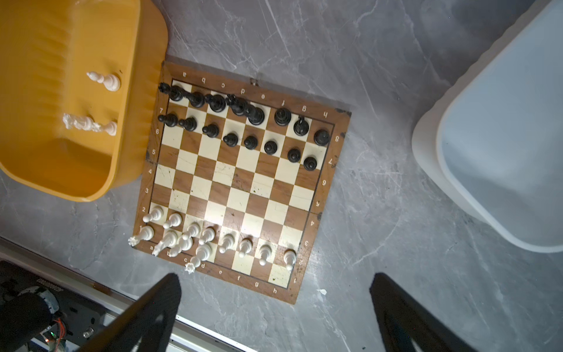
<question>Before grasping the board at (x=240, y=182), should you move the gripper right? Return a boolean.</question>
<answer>false</answer>
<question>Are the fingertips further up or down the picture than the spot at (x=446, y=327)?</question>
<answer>up</answer>
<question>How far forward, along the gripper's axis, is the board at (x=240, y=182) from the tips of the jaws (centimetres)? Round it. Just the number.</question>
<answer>16</answer>
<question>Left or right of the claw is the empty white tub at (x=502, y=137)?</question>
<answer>right</answer>
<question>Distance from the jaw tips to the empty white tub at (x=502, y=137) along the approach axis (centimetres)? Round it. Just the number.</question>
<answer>15</answer>
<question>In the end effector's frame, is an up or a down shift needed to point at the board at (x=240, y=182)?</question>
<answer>down</answer>
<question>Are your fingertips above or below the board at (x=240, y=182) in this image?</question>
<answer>below</answer>
